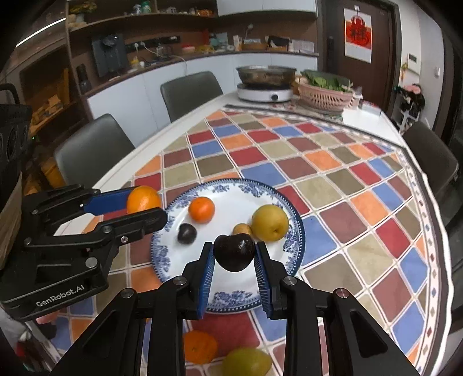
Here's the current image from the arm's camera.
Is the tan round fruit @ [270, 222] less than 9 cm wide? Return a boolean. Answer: True
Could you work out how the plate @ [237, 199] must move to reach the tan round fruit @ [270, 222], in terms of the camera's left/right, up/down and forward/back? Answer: 4.0 cm to the right; 2.9 cm down; 8.0 cm back
